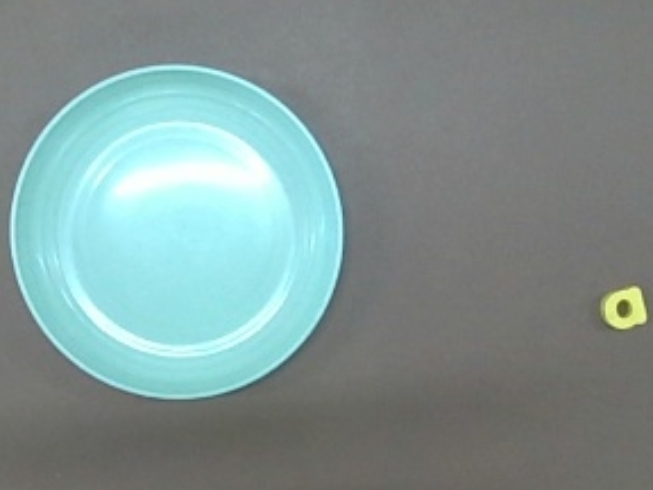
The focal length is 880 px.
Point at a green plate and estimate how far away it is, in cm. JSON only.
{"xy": [175, 209], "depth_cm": 53.9}
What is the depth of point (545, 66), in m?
0.536
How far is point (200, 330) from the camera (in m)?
0.547
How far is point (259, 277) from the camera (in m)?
0.544
